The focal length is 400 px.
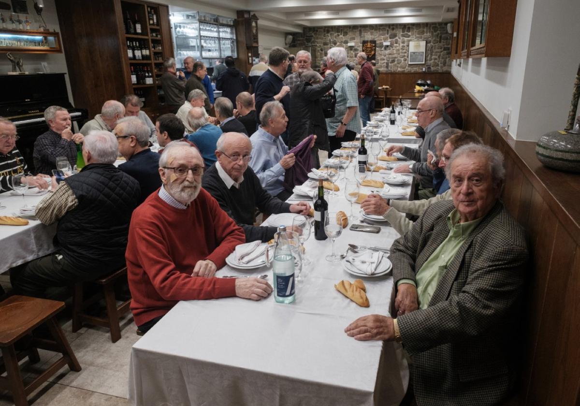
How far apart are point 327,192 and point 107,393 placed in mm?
1744

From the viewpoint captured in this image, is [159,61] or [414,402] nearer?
[414,402]

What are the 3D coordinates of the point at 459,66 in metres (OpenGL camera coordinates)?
(3.24, 2.60, -7.70)

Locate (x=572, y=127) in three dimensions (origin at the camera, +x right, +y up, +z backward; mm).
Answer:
(1090, 290, -1556)

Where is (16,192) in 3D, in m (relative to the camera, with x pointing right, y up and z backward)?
(-2.11, 0.08, -3.12)

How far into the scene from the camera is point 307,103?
4395 millimetres

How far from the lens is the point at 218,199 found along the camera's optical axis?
234 centimetres

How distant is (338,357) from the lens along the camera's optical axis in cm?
122

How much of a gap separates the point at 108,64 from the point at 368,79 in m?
5.20

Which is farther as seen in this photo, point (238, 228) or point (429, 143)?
point (429, 143)

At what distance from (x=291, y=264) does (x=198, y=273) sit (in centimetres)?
46

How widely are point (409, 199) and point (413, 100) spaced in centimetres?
676

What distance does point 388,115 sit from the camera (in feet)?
22.9

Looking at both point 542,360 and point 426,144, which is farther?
point 426,144

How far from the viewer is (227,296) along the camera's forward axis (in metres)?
1.55

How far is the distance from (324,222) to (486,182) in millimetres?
781

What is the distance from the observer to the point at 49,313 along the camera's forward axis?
83.9 inches

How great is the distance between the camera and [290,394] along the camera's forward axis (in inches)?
46.2

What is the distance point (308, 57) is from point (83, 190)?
11.9 ft

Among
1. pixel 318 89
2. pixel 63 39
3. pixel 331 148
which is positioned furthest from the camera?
pixel 63 39

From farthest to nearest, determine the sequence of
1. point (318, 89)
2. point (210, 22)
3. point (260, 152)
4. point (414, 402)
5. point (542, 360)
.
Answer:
point (210, 22) > point (318, 89) > point (260, 152) > point (414, 402) > point (542, 360)

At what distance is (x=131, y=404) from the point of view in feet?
4.56

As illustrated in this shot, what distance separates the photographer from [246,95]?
16.1 ft
